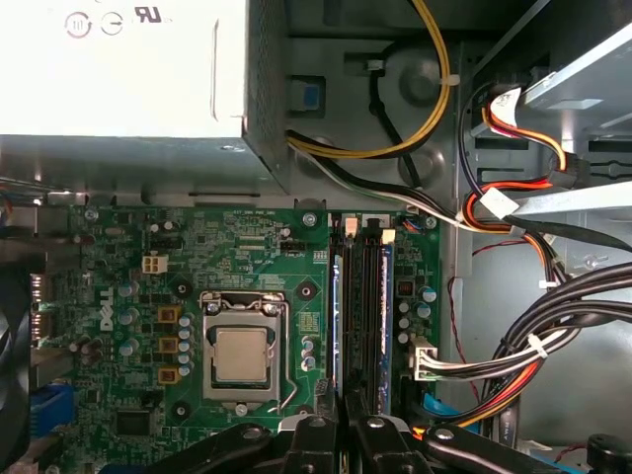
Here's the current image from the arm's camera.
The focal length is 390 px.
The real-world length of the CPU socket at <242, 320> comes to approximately 6.6 cm.
